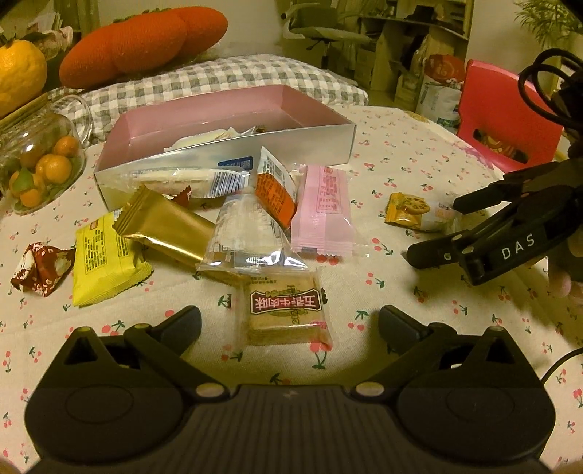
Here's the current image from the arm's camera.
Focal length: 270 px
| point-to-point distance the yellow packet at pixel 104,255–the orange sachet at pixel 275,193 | 126 mm. |
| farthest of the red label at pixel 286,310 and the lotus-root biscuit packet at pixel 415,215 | The lotus-root biscuit packet. |
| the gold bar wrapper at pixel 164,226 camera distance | 149 mm. |
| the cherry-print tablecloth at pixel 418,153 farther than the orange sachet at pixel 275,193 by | 146 mm. |
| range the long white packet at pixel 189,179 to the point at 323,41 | 1992 mm. |
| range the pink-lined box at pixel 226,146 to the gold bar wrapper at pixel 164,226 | 99 mm. |
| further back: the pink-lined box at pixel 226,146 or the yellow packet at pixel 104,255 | The pink-lined box. |
